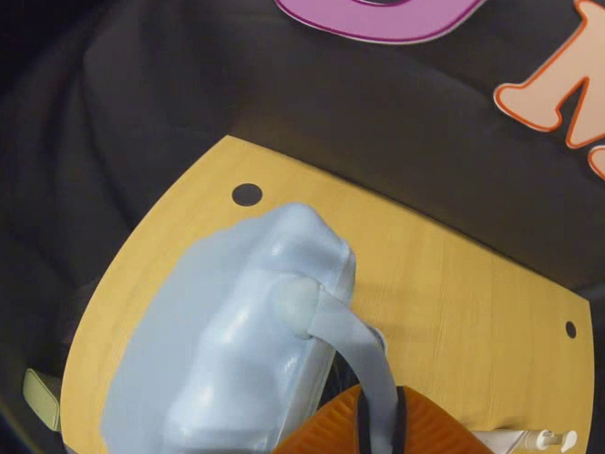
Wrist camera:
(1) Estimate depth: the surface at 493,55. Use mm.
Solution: roughly 232mm
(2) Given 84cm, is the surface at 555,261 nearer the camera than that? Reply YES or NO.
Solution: YES
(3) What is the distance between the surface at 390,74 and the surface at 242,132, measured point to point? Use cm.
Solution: roughly 33.6cm
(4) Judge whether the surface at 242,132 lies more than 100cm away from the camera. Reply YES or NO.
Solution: NO
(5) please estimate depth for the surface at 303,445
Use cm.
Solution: roughly 7.6cm
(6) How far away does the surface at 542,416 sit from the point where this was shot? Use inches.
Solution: roughly 12.0in
